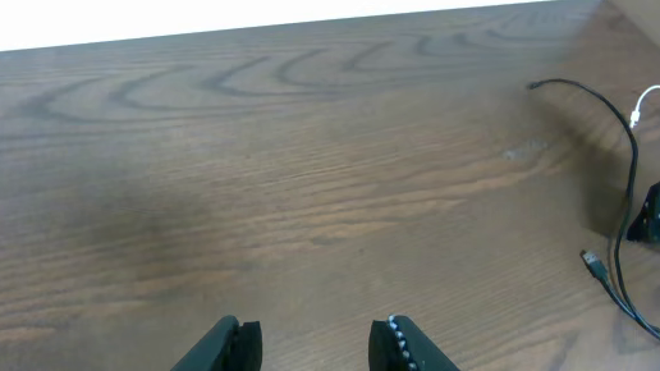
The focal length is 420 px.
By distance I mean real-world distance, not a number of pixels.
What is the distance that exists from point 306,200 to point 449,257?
17.2cm

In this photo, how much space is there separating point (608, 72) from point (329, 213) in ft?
2.050

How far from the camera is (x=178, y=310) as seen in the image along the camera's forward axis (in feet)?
1.211

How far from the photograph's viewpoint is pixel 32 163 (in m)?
0.412

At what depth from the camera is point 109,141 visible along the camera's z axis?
0.446 m

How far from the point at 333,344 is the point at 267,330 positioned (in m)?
0.062

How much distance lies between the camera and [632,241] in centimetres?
50.9

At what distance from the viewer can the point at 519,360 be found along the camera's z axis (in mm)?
420

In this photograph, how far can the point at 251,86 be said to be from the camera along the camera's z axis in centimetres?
53.9

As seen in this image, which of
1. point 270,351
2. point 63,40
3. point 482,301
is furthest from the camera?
point 63,40

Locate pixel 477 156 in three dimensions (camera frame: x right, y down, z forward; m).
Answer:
(0.197, -0.038, 0.563)

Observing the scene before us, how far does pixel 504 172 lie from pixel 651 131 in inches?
12.87

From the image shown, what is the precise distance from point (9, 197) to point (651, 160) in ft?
2.768

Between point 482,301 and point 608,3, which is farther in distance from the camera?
point 608,3

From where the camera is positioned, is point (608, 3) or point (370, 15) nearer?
point (370, 15)

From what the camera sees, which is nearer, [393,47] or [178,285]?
[178,285]

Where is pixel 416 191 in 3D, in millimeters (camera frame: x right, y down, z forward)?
(104, 7, 508)

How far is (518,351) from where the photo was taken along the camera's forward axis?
426mm

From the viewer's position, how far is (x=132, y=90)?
0.492m

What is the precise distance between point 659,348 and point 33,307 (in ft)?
2.086

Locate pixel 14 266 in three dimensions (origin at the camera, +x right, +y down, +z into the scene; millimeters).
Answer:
(-280, 72, 356)

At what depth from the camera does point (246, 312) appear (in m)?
0.382

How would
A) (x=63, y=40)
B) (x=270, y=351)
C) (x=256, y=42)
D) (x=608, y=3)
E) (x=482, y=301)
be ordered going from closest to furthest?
(x=270, y=351), (x=482, y=301), (x=63, y=40), (x=256, y=42), (x=608, y=3)
